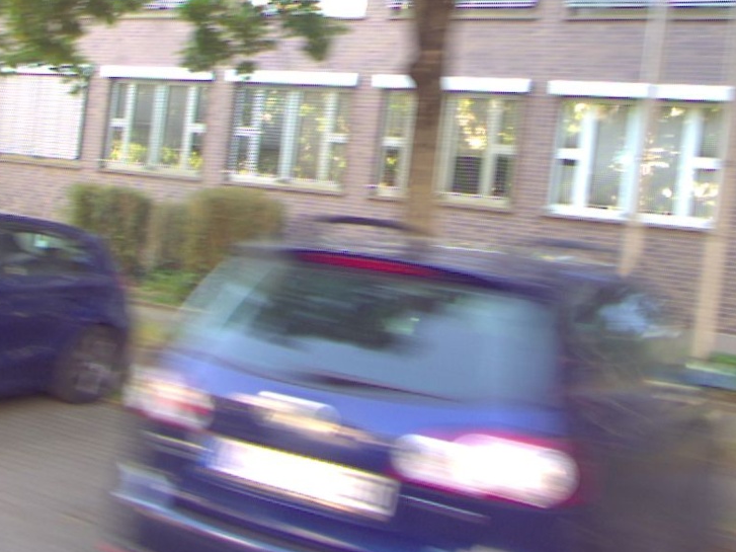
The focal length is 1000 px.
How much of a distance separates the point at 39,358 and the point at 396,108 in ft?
45.6

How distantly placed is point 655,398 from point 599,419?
2.52 feet

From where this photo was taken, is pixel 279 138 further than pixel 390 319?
Yes

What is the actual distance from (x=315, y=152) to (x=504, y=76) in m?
4.50

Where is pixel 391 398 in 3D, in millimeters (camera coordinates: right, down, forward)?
(71, 357, 3037)

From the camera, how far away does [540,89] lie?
1867 cm

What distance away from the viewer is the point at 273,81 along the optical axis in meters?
21.4

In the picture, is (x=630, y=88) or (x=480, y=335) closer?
(x=480, y=335)

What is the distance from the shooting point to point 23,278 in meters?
8.00

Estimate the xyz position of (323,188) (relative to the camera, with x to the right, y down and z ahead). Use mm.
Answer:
(-934, -1757, 21045)

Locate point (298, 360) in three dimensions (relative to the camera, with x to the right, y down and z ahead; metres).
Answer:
(-0.22, 0.26, 3.18)

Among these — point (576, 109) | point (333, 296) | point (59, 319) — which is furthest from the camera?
point (576, 109)

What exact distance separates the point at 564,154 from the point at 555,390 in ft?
52.6

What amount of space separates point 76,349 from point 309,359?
4941 mm

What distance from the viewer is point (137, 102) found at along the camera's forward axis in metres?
23.8

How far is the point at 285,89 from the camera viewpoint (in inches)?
851

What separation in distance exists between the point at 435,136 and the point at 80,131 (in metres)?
17.0

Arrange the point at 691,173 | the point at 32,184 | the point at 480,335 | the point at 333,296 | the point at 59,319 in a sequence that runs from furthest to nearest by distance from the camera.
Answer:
the point at 32,184 > the point at 691,173 > the point at 59,319 > the point at 333,296 > the point at 480,335

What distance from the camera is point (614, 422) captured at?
3.36 metres

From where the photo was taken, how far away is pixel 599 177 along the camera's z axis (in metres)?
18.3

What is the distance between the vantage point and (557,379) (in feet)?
10.0

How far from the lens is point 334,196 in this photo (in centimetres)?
2077
